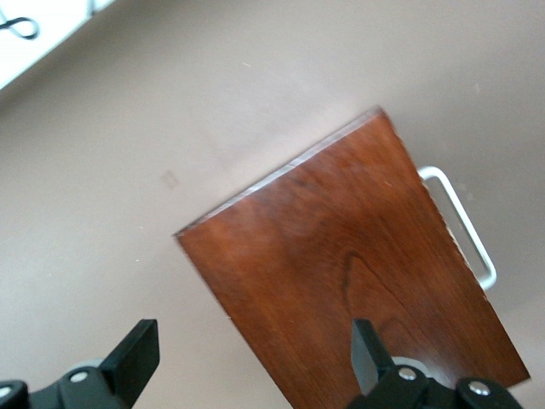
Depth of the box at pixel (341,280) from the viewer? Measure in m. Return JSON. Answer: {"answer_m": 0.354}
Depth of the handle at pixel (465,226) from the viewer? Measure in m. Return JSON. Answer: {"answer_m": 0.535}
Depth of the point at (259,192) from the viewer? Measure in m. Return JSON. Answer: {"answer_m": 0.342}
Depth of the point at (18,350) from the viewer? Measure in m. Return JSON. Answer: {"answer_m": 0.675}
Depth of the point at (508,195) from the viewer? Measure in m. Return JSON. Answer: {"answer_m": 0.518}
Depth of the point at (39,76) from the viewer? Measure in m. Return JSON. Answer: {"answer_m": 0.549}
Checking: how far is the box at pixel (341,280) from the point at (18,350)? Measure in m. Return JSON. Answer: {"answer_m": 0.714}
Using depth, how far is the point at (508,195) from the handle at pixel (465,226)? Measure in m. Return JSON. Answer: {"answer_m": 0.079}
